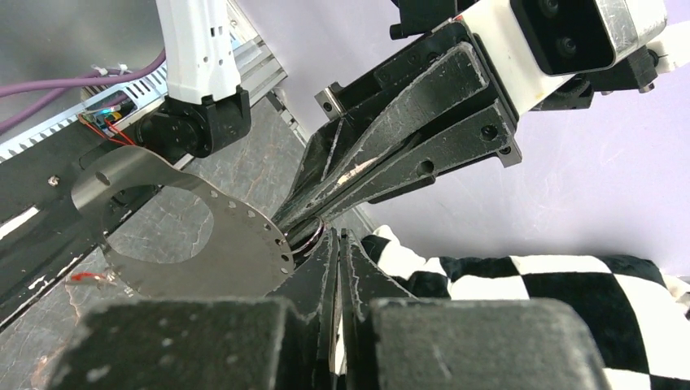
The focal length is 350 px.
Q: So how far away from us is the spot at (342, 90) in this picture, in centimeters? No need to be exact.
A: 21 cm
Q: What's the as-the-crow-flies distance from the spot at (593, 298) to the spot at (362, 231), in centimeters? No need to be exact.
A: 43 cm
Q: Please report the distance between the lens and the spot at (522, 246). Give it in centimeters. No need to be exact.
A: 77 cm
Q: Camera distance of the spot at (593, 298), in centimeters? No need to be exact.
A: 57 cm
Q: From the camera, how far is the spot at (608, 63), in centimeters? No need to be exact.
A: 13 cm
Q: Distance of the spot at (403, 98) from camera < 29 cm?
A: Yes
